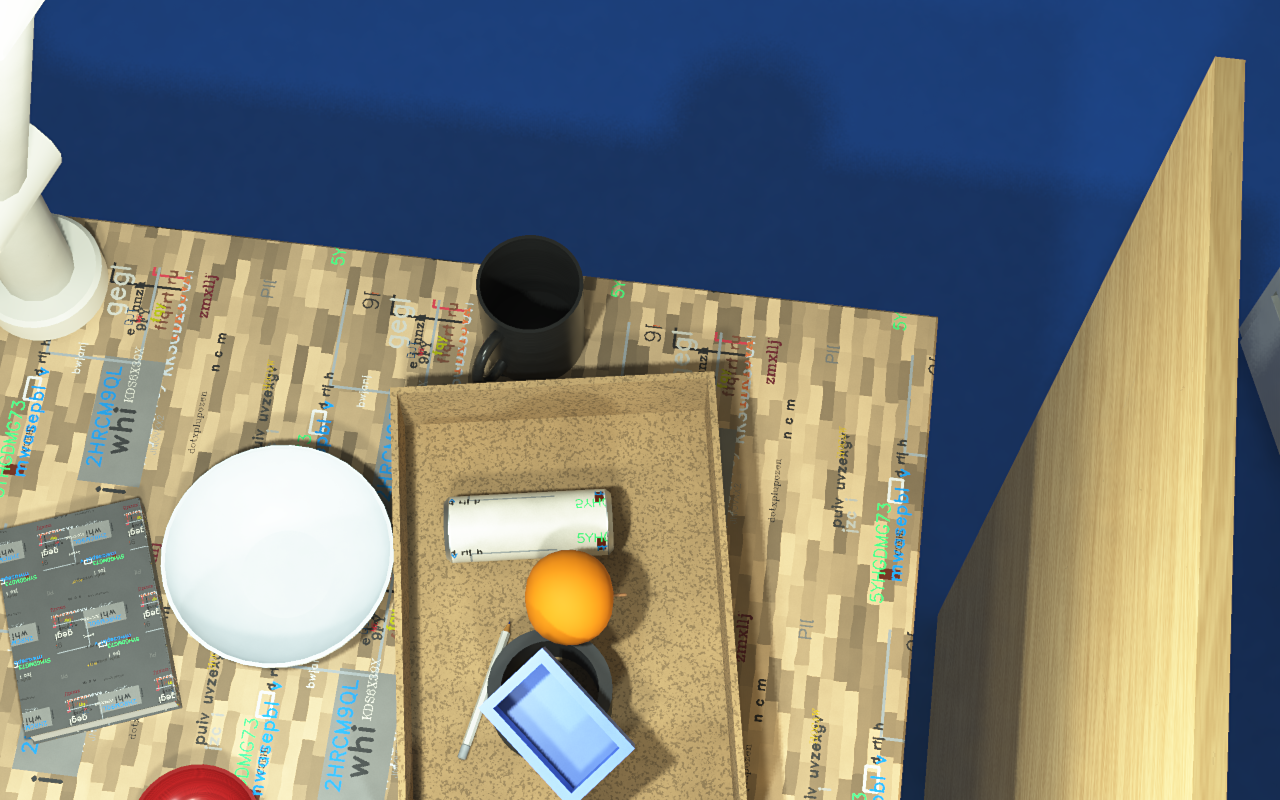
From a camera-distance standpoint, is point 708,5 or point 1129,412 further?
point 708,5

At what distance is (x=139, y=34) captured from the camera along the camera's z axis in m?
3.02

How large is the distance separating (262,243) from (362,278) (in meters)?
0.09

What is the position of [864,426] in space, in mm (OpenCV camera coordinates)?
(187, 22, 1857)

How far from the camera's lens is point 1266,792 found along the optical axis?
266.3 centimetres

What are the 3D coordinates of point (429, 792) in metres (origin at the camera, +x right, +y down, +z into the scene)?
(-0.164, 0.306, 1.738)

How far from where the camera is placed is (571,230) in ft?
9.59

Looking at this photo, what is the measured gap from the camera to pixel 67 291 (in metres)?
1.85

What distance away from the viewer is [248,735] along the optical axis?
1.76 meters

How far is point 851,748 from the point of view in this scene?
5.767 ft

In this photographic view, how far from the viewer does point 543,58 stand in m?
3.02

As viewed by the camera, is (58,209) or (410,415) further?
(58,209)

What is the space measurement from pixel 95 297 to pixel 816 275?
4.087 feet

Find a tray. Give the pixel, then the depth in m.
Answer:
(557, 726), 1.701 m

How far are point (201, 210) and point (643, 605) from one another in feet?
4.38

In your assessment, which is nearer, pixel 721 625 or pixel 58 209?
pixel 721 625

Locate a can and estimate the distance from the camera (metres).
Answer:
[527, 525], 1.764 metres

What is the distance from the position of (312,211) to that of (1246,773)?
1373 millimetres

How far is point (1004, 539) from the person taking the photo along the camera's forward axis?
2.22 m
